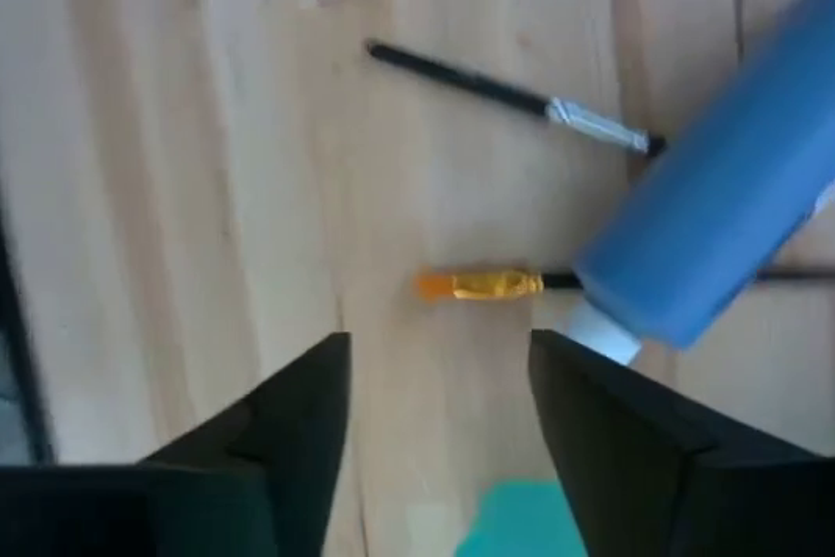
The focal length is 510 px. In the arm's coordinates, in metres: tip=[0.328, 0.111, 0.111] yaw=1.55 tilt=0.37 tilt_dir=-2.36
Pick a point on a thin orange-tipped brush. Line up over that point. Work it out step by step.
Thin orange-tipped brush: pixel (483, 287)
Where the gripper would land: (498, 289)
Offset right in the image ~ -0.007 m
Offset up in the image ~ 0.001 m
Image right, in the arm's axes = (cos(yaw), sin(yaw)) = (cos(1.55), sin(1.55)) = (0.021, 1.000)
Image up, in the arm's axes = (-sin(yaw), cos(yaw)) = (-1.000, 0.021)
Move = offset right * image right + offset up * image up = -0.007 * (0.021, 1.000) + 0.001 * (-1.000, 0.021) = (-0.001, -0.007) m
Target = tip + move = (0.328, 0.111) + (-0.001, -0.007) = (0.327, 0.104) m
Distance to move = sqrt((-0.001)**2 + (-0.007)**2) = 0.007 m
Already lined up (within 0.02 m)? 0.007 < 0.02, so yes
